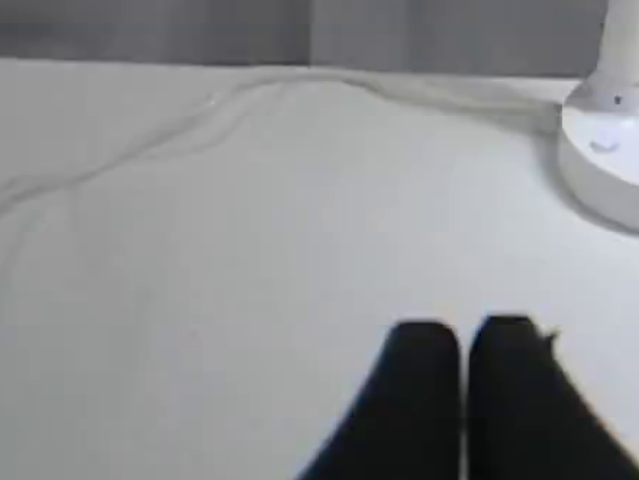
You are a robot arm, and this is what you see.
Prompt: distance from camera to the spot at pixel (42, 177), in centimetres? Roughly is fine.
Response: Roughly 82 centimetres from the viewpoint.

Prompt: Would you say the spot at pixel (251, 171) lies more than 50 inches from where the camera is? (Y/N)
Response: N

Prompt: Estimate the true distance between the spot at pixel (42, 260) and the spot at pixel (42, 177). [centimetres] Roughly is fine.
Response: 8 centimetres

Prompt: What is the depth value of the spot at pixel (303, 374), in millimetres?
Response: About 675 millimetres.

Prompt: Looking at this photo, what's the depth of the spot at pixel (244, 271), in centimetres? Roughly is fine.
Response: Estimated at 74 centimetres.

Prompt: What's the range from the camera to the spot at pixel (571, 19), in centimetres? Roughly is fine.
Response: The depth is 162 centimetres.

